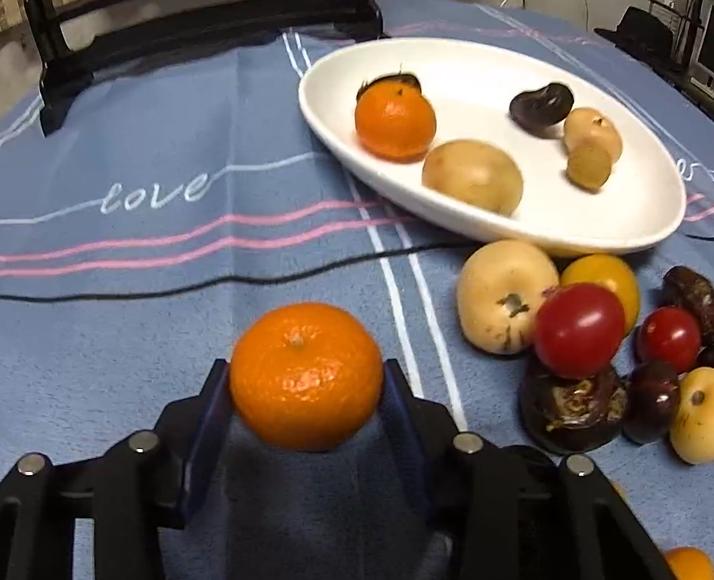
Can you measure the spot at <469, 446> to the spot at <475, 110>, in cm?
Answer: That's roughly 24.2 cm.
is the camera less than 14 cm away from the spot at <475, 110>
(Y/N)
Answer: N.
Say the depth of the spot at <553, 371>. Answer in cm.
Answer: The camera is 10.8 cm from the spot at <553, 371>.
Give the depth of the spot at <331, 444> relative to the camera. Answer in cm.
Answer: About 10.1 cm.
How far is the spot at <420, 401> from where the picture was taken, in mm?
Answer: Somewhere near 99 mm.
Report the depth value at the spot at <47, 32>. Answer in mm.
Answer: About 232 mm from the camera.
